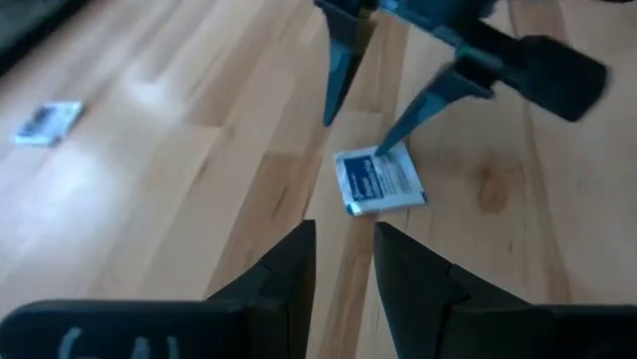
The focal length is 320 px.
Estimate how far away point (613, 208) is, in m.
0.18
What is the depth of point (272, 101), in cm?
26.9
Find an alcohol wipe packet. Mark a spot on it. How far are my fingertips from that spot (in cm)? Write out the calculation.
Where the fingertips would meet: pixel (350, 239), depth: about 11.0 cm
Alcohol wipe packet: pixel (379, 182), depth: about 20.9 cm
Ahead = object depth - fingertip depth = 20.9 - 11.0 = 9.9 cm
Right of the fingertips: about 2.8 cm
Down from the fingertips: about -1.9 cm
Straight-line distance = sqrt(ahead^2 + right^2 + down^2) = sqrt(9.9^2 + 2.8^2 + (-1.9)^2) = 10.5 cm
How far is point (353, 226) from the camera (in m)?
0.20
